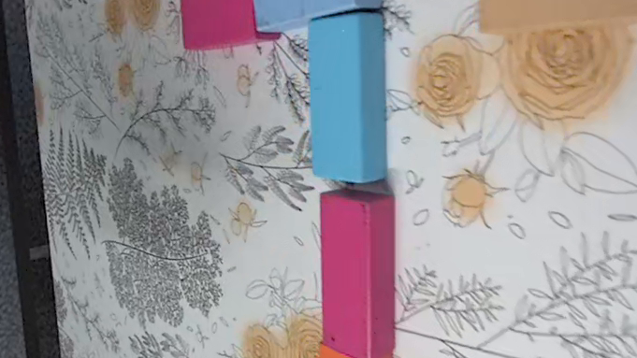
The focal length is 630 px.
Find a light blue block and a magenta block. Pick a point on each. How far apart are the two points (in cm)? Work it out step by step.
Light blue block: at (344, 36), depth ≈ 23.6 cm
Magenta block: at (356, 211), depth ≈ 24.2 cm
Difference in the image plane ≈ 6.1 cm
Depth difference = 24.2 − 23.6 = 0.6 cm
Total distance = √(difference in the image plane² + depth difference²) = √(6.1² + 0.6²) = 6.1 cm
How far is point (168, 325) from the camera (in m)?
0.403
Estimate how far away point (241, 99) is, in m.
0.312
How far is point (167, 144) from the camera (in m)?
0.371
